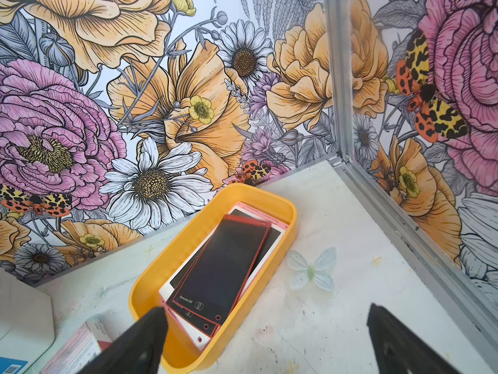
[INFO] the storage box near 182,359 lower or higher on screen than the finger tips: lower
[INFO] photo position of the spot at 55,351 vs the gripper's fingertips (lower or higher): lower
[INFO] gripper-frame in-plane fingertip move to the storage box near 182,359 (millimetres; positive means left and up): 143, -295
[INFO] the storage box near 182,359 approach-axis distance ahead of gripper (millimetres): 135
